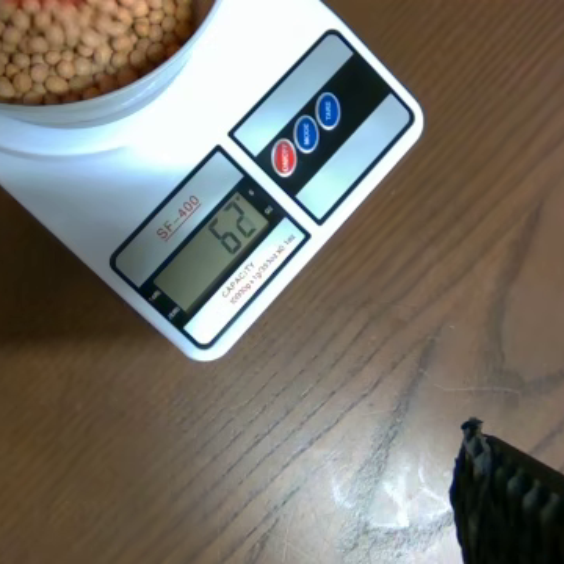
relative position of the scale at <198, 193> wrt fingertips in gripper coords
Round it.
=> left by 1cm; up by 1cm; forward by 14cm
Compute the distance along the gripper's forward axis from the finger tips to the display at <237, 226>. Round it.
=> about 13cm
